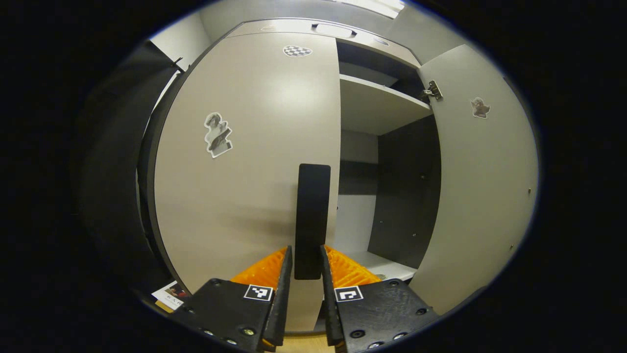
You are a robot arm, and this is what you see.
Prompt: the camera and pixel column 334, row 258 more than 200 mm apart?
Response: No.

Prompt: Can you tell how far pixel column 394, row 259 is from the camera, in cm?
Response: Approximately 36.1 cm.

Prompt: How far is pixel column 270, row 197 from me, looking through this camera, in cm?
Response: Approximately 16.3 cm.

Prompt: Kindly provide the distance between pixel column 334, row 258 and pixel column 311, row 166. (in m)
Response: Approximately 0.091 m.

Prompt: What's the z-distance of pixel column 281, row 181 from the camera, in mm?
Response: Approximately 166 mm.

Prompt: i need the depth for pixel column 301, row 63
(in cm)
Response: Approximately 17.3 cm.

